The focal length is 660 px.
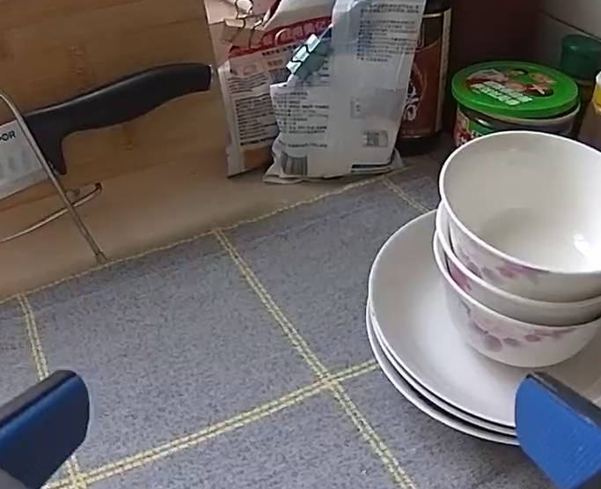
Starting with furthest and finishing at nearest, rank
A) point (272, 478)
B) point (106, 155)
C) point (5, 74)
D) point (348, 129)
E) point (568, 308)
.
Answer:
1. point (348, 129)
2. point (106, 155)
3. point (5, 74)
4. point (272, 478)
5. point (568, 308)

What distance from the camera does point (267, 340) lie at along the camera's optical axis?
15.36 inches

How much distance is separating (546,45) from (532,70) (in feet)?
0.236

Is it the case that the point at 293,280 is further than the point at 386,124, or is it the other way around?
the point at 386,124

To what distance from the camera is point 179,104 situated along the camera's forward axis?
17.50 inches

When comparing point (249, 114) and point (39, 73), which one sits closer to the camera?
point (39, 73)

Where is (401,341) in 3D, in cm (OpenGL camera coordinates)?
(5.4, -5.2, -35.0)

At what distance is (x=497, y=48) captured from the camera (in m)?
0.542

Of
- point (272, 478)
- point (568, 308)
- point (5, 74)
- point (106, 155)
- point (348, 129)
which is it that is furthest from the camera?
point (348, 129)

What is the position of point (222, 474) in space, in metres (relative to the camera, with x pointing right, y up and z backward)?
(-0.039, -0.116, -0.315)

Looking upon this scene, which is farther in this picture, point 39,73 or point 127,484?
point 39,73

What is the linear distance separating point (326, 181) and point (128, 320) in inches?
7.96

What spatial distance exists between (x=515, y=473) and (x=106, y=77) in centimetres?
35.4

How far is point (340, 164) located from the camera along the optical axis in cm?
51.3

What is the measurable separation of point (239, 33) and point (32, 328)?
0.275 m

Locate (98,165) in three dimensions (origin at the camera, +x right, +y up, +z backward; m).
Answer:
(-0.139, 0.054, -0.435)

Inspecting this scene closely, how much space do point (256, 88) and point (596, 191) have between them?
28.2cm

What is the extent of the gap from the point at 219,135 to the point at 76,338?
179mm

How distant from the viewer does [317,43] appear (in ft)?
1.522

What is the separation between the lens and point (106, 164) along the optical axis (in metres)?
0.438

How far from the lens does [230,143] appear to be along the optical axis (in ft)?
1.571

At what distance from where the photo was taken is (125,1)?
0.420m

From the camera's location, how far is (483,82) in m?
0.503
